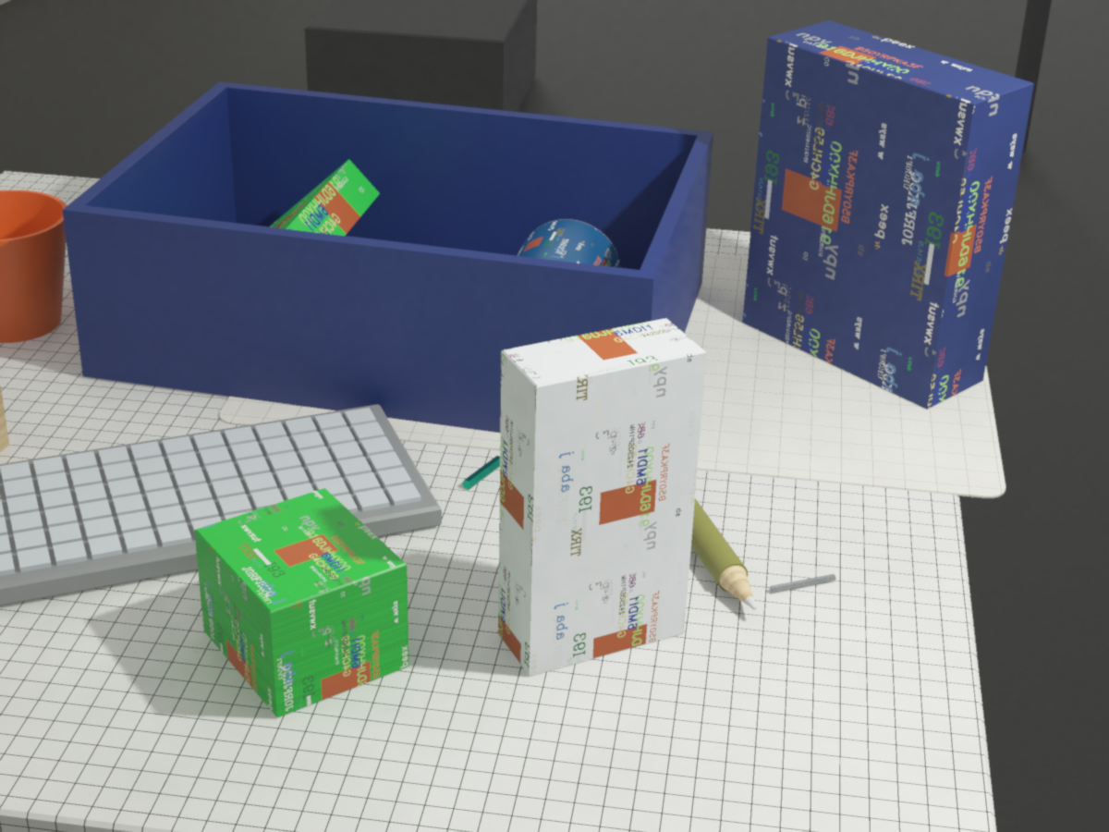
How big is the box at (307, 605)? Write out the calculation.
True size ~ 10.5 cm
Opposite edges: (275, 504), (336, 693)
Size in the image = sqrt((336 - 275)**2 + (693 - 504)**2) = 199 px
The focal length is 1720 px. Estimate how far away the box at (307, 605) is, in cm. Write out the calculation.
Depth = focal length * true size / size in the image = 1720 * 10.5 / 199 = 90.8 cm
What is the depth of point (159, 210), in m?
1.21
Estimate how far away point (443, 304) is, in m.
1.06
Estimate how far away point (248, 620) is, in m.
0.85
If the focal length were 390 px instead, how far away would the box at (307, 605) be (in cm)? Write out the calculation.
Depth = focal length * true size / size in the image = 390 * 10.5 / 199 = 20.6 cm
